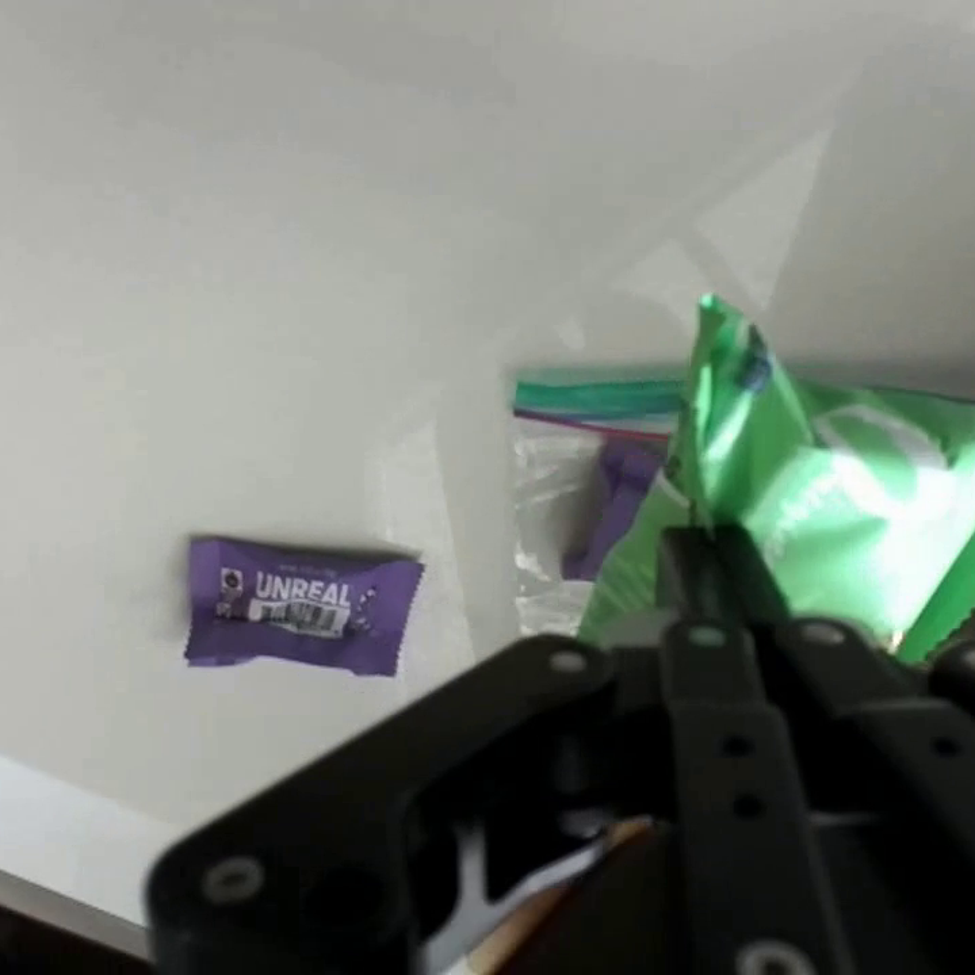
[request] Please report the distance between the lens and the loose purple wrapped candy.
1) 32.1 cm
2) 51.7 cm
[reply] 1
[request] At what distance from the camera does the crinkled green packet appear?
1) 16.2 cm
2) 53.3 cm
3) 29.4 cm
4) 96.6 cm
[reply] 1
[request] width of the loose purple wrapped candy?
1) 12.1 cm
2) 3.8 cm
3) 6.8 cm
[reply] 2
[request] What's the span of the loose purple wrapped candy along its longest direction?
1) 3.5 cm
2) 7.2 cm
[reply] 2
